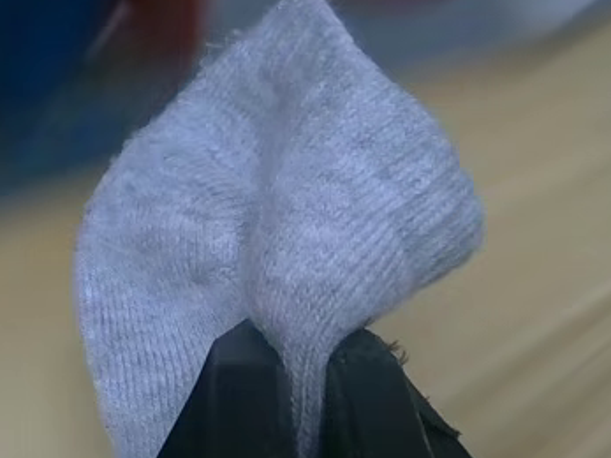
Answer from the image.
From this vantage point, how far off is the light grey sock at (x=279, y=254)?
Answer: 8.3 cm.
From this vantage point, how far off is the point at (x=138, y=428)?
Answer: 9.7 cm.
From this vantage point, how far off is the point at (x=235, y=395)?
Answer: 6.8 cm.
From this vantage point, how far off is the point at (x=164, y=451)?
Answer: 6.6 cm.
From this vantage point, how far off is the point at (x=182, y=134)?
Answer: 11.2 cm.
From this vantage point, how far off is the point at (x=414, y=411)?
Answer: 7.0 cm.
